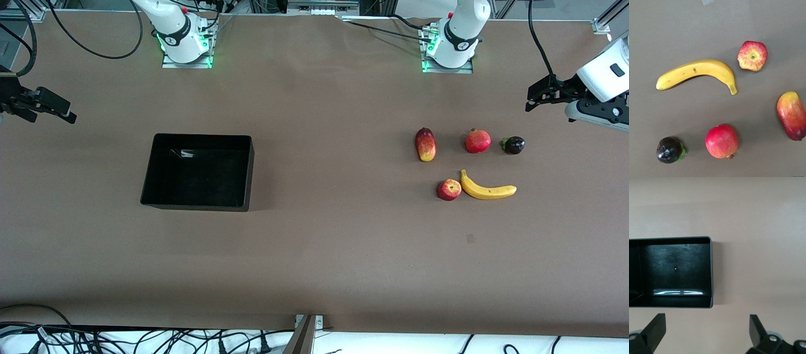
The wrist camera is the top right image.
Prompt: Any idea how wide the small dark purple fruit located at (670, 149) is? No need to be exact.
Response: Probably around 7 centimetres.

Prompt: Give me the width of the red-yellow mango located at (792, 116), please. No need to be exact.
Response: roughly 6 centimetres

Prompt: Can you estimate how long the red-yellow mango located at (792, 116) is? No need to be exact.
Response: I'd guess 12 centimetres.

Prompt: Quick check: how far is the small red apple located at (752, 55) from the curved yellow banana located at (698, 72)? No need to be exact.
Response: My estimate is 13 centimetres.

